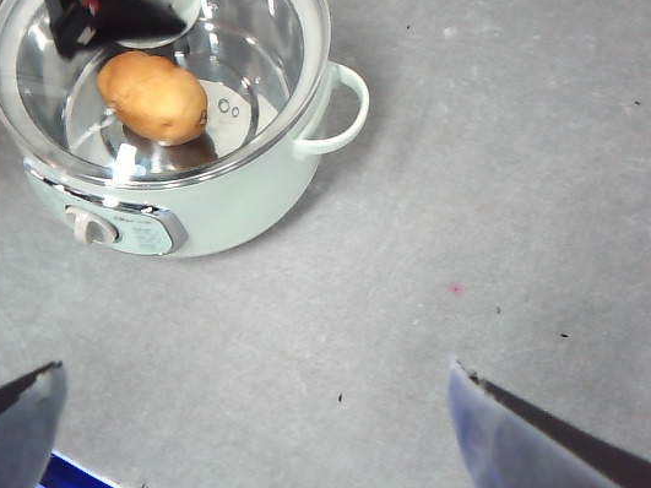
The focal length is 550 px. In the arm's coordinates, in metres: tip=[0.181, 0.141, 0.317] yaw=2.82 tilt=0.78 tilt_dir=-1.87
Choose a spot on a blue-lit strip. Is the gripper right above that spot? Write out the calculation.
Blue-lit strip: at (69, 481)
Spot straight below the gripper: (271, 467)
Gap right in the image ≈ -0.152 m
Gap up in the image ≈ -0.012 m
Image right, in the arm's axes = (cos(yaw), sin(yaw)) = (cos(2.82), sin(2.82)) = (-0.949, 0.316)
Image up, in the arm's axes = (-sin(yaw), cos(yaw)) = (-0.316, -0.949)
Move = gap right × image right + gap up × image up = -0.152 × (-0.949, 0.316) + (-0.012) × (-0.316, -0.949) = (0.148, -0.037) m
Goal = tip + move = (0.181, 0.141) + (0.148, -0.037) = (0.329, 0.104) m
Distance to move = √(0.148² + (-0.037)²) = 0.153 m
Lined up (within 0.02 m)? 0.153 ≥ 0.02, so no
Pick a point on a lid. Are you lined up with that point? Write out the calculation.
Lid: at (254, 48)
Spot straight below the gripper: (271, 467)
Gap right in the image ≈ -0.018 m
Gap up in the image ≈ 0.328 m
Image right, in the arm's axes = (cos(yaw), sin(yaw)) = (cos(2.82), sin(2.82)) = (-0.949, 0.316)
Image up, in the arm's axes = (-sin(yaw), cos(yaw)) = (-0.316, -0.949)
Move = gap right × image right + gap up × image up = -0.018 × (-0.949, 0.316) + 0.328 × (-0.316, -0.949) = (-0.087, -0.317) m
Goal = tip + move = (0.181, 0.141) + (-0.087, -0.317) = (0.094, -0.176) m
Distance to move = √((-0.087)² + (-0.317)²) = 0.329 m
Lined up (within 0.02 m)? 0.329 ≥ 0.02, so no
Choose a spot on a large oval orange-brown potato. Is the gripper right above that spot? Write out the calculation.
Large oval orange-brown potato: at (156, 97)
Spot straight below the gripper: (271, 467)
Gap right in the image ≈ -0.086 m
Gap up in the image ≈ 0.244 m
Image right, in the arm's axes = (cos(yaw), sin(yaw)) = (cos(2.82), sin(2.82)) = (-0.949, 0.316)
Image up, in the arm's axes = (-sin(yaw), cos(yaw)) = (-0.316, -0.949)
Move = gap right × image right + gap up × image up = -0.086 × (-0.949, 0.316) + 0.244 × (-0.316, -0.949) = (0.005, -0.259) m
Goal = tip + move = (0.181, 0.141) + (0.005, -0.259) = (0.186, -0.118) m
Distance to move = √(0.005² + (-0.259)²) = 0.259 m
Lined up (within 0.02 m)? 0.259 ≥ 0.02, so no
